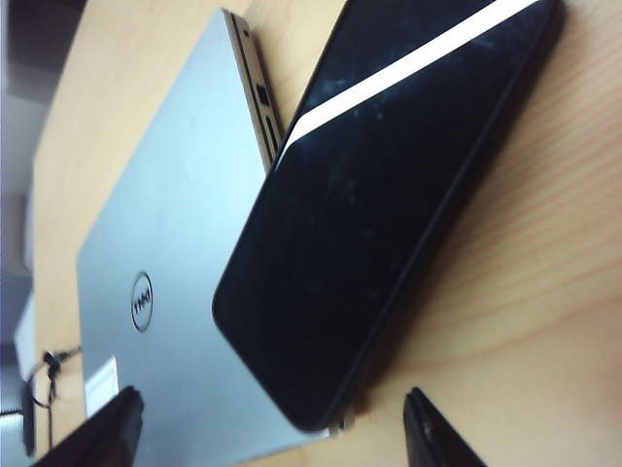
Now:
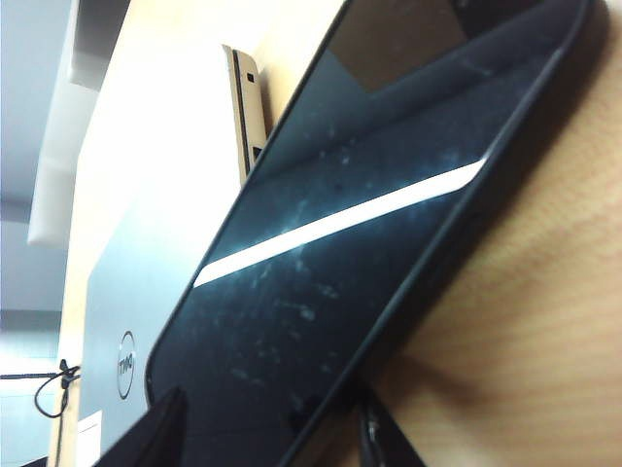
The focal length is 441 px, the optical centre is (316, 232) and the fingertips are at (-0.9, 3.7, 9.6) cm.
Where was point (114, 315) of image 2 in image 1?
[118, 269]
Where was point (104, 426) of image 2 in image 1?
[121, 367]
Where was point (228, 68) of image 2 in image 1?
[228, 27]
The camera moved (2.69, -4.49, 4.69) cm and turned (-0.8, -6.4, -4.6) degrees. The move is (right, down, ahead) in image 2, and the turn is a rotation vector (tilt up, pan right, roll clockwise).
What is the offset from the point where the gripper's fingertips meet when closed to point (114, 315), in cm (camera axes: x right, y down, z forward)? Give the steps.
Match in image 1: (118, 269)
Lens distortion: small
Corrected for the turn = (118, 269) rotated by (0.8, 6.4, 4.6) degrees = (173, 248)
Disparity in y = 248 - 315 = -67 px
Pixels from centre = 248 - 232 = 16 px
Depth = (focal length × move down - pixels from centre × move ahead) / disparity = (441 × (-4.49) - 16 × 4.69) / (-67) = (-1980.09 - 75.04) / (-67) = -2055.13 / (-67) = 30.7 cm
Right of the camera = (x - centre x) × depth / focal length = (114 - 316) × 30.7 / 441 = -14.1 cm
Down from the camera = (y - centre y) × depth / focal length = (315 - 232) × 30.7 / 441 = 5.8 cm
Offset = (right, down, depth) - fingertips = (-14.1, 5.8, 30.7) - (-0.9, 3.7, 9.6) = (-13.2, 2.1, 21.1) cm
Between the fingers? no
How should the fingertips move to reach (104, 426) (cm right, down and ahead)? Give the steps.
Match in image 1: (121, 367)
Lens distortion: small
Corrected for the turn = (121, 367) rotated by (0.8, 6.4, 4.6) degrees = (169, 341)
Disparity in y = 341 - 426 = -85 px
Pixels from centre = 341 - 232 = 109 px
Depth = (focal length × move down - pixels from centre × move ahead) / disparity = (441 × (-4.49) - 109 × 4.69) / (-85) = (-1980.09 - 511.21) / (-85) = -2491.3 / (-85) = 29.3 cm
Right of the camera = (x - centre x) × depth / focal length = (104 - 316) × 29.3 / 441 = -14.1 cm
Down from the camera = (y - centre y) × depth / focal length = (426 - 232) × 29.3 / 441 = 12.9 cm
Offset = (right, down, depth) - fingertips = (-14.1, 12.9, 29.3) - (-0.9, 3.7, 9.6) = (-13.2, 9.2, 19.7) cm
Between the fingers? no
